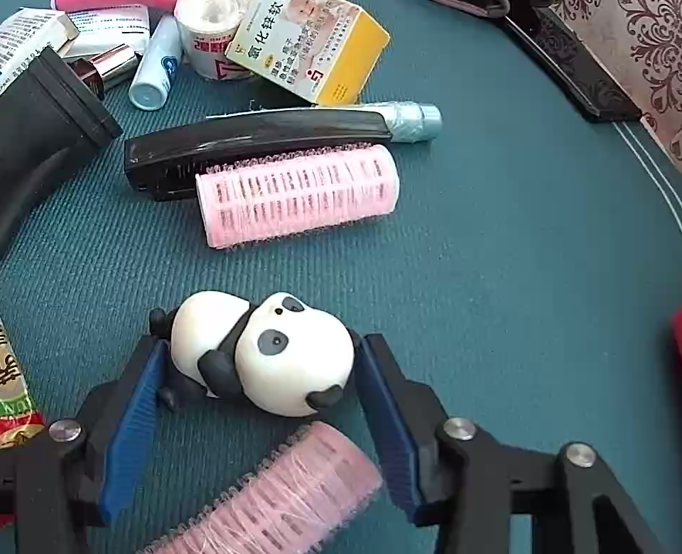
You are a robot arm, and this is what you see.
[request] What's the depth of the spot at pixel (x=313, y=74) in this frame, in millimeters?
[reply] About 161 mm from the camera.
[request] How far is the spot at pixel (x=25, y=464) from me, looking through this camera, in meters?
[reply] Roughly 0.057 m.
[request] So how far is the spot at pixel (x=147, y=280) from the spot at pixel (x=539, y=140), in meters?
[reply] Looks like 0.212 m.
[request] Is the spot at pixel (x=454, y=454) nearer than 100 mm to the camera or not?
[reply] Yep.
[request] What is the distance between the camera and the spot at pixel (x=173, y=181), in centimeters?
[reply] 14.9 cm, roughly.
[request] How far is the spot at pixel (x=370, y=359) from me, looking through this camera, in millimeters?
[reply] 109 mm from the camera.
